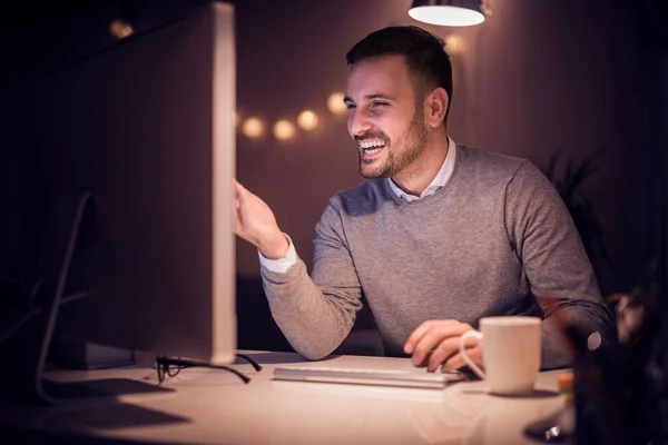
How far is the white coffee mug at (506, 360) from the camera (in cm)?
118.8
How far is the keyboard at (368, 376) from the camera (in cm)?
132.2
